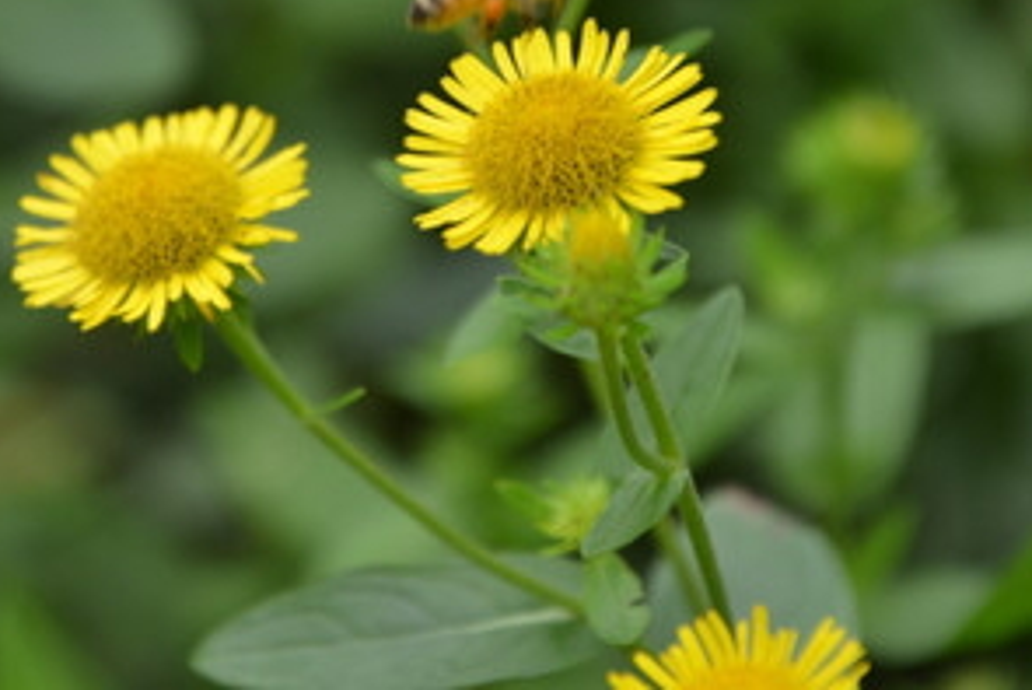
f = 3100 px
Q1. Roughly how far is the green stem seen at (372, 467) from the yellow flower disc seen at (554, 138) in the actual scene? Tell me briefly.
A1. 3.7 cm

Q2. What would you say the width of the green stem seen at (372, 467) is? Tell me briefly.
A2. Something like 0.2 cm.

